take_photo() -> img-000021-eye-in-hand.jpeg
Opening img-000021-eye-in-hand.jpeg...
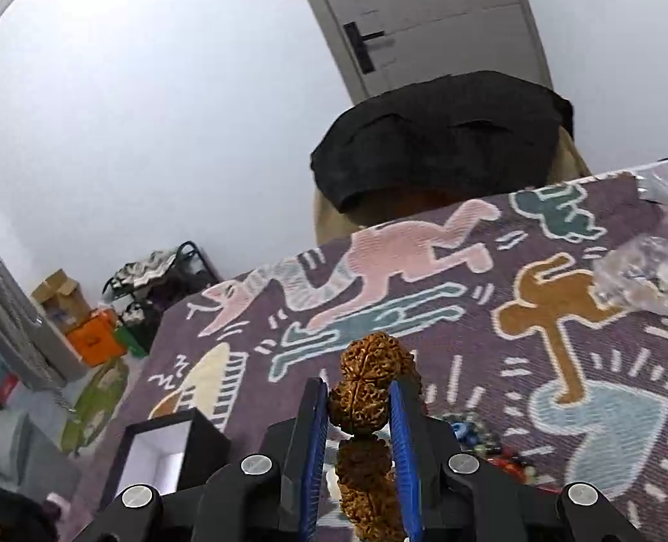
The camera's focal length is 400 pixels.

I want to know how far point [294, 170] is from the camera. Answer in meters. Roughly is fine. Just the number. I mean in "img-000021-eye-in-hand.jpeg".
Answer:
1.8
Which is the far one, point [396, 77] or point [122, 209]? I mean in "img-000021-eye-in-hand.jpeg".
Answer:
point [122, 209]
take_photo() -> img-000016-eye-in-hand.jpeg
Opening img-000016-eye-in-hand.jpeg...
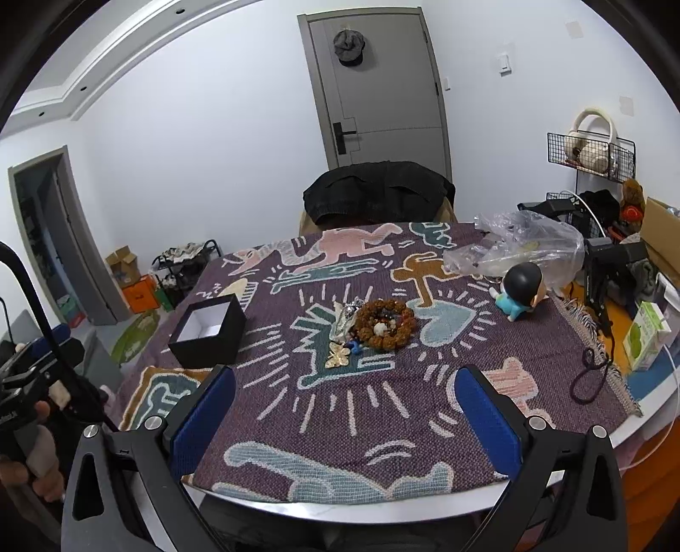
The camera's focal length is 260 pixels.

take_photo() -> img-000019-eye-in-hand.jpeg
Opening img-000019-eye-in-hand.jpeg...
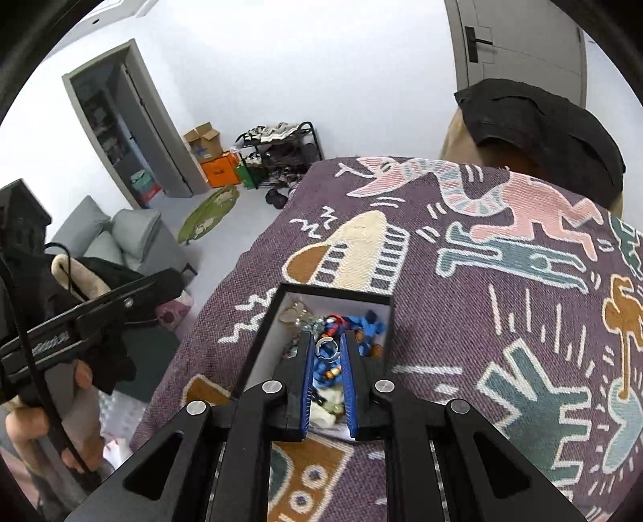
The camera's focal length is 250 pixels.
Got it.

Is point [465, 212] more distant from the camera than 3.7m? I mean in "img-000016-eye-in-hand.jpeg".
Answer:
Nope.
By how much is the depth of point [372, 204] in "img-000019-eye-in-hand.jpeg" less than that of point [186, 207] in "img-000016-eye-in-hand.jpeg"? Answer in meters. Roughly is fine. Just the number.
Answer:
1.4
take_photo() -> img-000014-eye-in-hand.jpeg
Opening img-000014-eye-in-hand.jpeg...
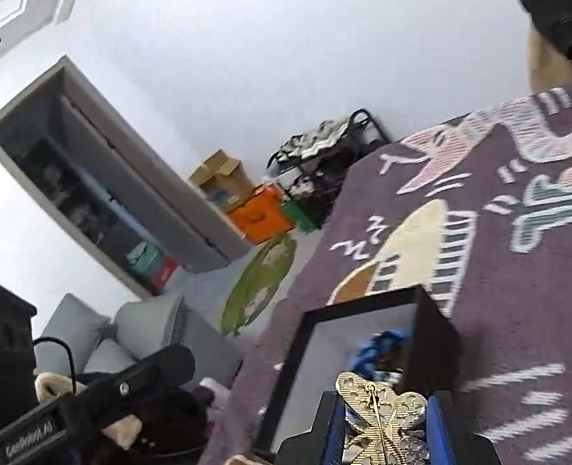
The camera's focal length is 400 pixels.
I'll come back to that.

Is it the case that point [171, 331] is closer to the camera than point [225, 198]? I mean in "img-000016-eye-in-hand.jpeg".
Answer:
Yep.
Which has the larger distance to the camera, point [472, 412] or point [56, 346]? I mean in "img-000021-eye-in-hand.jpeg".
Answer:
point [56, 346]
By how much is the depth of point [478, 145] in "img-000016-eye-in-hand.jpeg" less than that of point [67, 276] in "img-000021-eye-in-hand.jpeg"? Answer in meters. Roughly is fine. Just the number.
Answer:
1.0
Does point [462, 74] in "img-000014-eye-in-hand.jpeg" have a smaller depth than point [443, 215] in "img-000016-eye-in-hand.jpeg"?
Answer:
Nope.
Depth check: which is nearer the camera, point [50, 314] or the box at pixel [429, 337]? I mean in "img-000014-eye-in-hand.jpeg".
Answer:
box at pixel [429, 337]
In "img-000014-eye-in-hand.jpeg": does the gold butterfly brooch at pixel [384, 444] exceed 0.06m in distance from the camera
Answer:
Yep.
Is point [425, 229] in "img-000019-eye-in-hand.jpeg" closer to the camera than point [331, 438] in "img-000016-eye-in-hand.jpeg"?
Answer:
Nope.
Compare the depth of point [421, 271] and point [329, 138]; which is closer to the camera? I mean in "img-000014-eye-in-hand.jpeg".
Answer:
point [421, 271]
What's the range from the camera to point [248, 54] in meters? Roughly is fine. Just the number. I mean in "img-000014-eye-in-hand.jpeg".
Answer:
2.0
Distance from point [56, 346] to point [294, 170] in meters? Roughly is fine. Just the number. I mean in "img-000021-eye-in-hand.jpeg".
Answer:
2.2
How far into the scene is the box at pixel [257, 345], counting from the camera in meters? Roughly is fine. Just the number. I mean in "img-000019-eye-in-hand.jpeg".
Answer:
0.2
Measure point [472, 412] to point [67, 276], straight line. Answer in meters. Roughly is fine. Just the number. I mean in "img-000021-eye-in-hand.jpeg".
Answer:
2.7
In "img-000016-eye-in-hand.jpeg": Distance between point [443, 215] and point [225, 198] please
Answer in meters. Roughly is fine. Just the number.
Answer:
1.7
